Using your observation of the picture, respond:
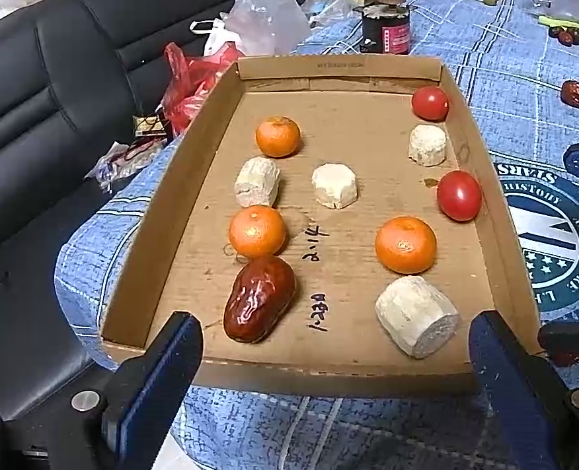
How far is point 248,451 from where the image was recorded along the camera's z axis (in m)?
0.19

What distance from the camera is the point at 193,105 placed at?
779 mm

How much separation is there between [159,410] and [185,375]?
0.02 m

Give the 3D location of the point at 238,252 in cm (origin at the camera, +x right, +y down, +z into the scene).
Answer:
(-2.9, 1.0, 23.3)

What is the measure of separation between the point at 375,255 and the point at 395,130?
138 millimetres

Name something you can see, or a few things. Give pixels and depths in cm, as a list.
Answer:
- cardboard tray [289, 371]: 16.0 cm

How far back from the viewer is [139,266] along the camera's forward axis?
0.22 metres

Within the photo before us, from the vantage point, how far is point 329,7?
1013 millimetres

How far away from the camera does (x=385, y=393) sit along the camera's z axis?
0.550ft

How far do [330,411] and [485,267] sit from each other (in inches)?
4.85

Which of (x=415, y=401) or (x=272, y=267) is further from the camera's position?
(x=272, y=267)

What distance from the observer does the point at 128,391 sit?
81 mm

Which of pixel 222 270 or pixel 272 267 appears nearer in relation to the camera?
pixel 272 267

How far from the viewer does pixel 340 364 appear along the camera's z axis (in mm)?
194

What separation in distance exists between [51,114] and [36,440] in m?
1.05

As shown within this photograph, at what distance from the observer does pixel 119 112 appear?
0.97 m

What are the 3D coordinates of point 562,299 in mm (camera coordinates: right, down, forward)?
(161, 42, 202)

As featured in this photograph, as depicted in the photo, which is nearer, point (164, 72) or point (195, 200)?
point (195, 200)
